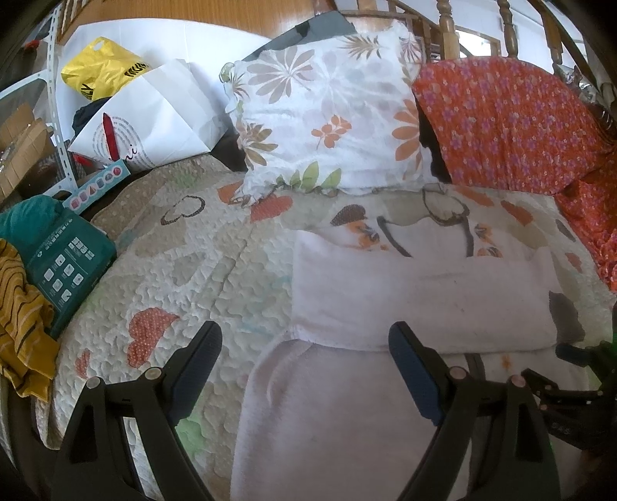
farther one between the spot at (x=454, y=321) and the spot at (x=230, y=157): spot at (x=230, y=157)
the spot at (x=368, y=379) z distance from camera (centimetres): 19
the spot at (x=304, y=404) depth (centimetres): 18
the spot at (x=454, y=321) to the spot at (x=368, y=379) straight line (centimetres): 11
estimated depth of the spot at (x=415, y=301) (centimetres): 24
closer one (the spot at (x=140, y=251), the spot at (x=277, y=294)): spot at (x=277, y=294)
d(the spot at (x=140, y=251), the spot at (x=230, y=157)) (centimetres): 39
